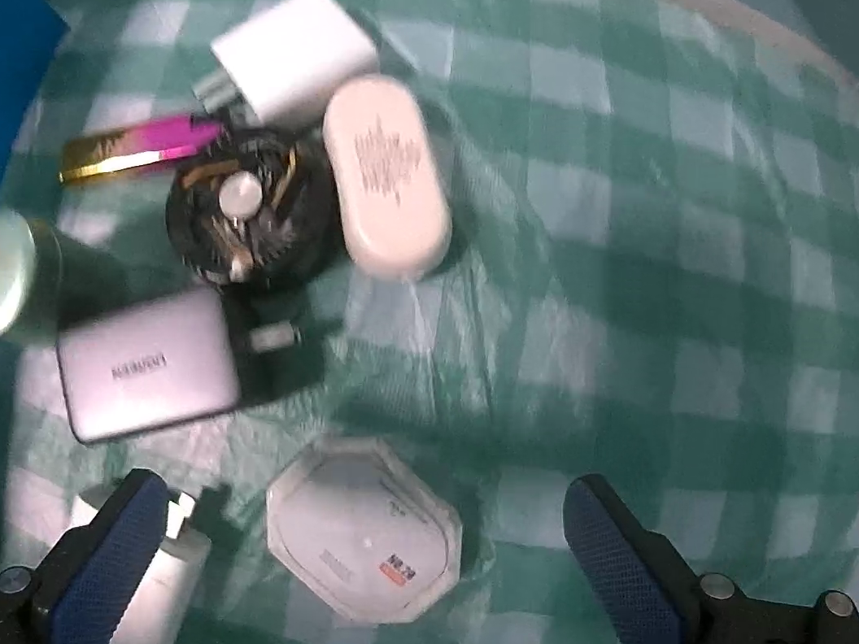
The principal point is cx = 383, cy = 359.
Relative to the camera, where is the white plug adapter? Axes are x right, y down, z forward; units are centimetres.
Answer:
(-6.5, 8.0, 14.5)
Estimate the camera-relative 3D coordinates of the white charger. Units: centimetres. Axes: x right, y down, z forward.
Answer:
(-2.5, -10.4, 15.9)
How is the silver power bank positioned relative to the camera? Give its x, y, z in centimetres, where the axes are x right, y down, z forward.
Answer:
(-6.6, 1.1, 14.2)
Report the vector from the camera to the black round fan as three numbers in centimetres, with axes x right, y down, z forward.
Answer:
(-3.7, -4.0, 15.3)
